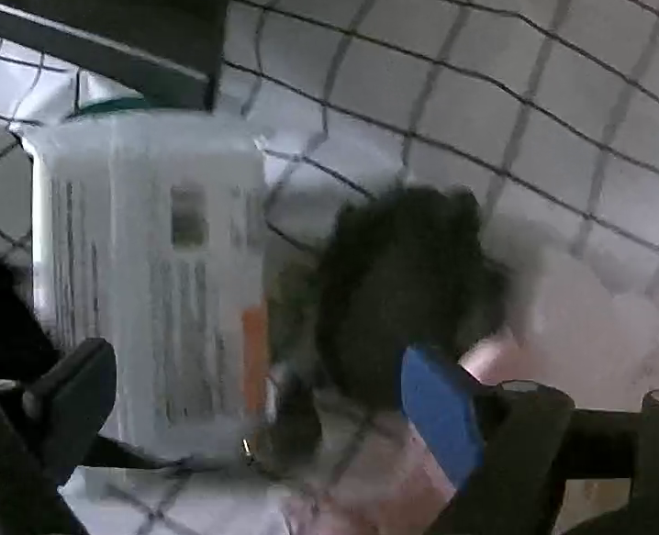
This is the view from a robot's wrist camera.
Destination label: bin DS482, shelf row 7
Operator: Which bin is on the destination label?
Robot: Bin DS482
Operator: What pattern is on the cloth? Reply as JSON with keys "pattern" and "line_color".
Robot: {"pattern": "grid", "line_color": "black"}
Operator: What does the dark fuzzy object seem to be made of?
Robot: It seems to be made of soft, plush-like fabric.
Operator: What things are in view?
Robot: A white printed package, a dark fuzzy object, a pale pinkish object, a cloth with dark lines and parts of a gripper are in view.
Operator: If you measured from the camera, how much farther would the checked cloth at pixel (569,86) be than the black fuzzy toy at pixel (413,279)?
Robot: The checked cloth at pixel (569,86) sits 79 mm further back.
Operator: Give the depth of the white wipes pack at pixel (156,288) relative to the camera.
Robot: It's about 223 mm away.
